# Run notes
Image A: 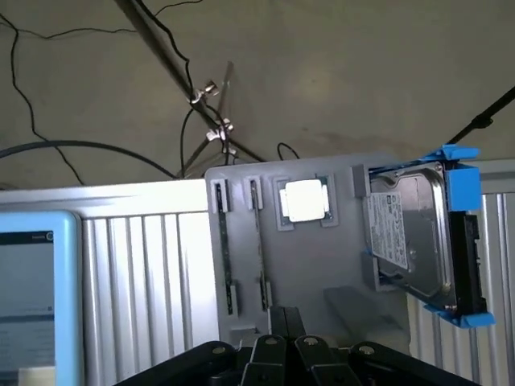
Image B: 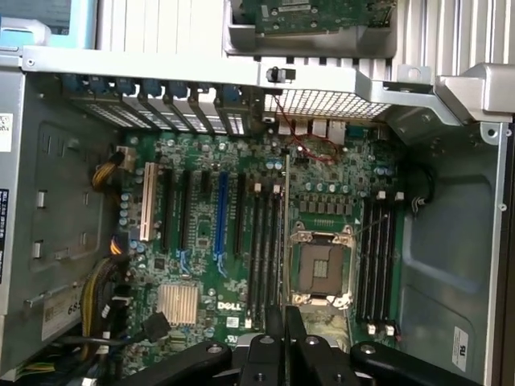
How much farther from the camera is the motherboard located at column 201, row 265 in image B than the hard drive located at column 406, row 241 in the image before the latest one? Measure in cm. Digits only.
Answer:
11.6
